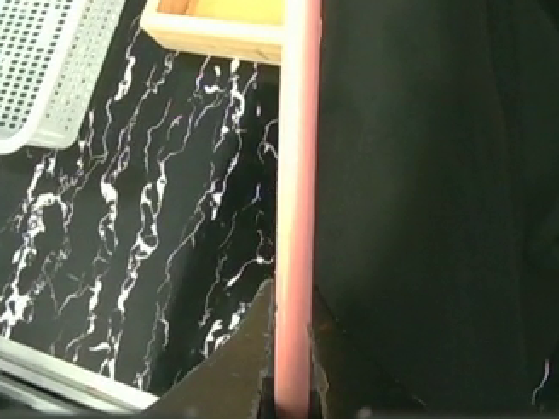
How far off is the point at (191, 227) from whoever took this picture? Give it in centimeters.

About 65.8 cm

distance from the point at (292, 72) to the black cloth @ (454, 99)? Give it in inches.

About 4.0 in

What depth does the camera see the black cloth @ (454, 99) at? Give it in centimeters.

About 18.5 cm

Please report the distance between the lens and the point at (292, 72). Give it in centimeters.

About 9.4 cm

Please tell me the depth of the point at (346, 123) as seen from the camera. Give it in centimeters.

About 18.0 cm

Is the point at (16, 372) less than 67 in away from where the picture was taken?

Yep

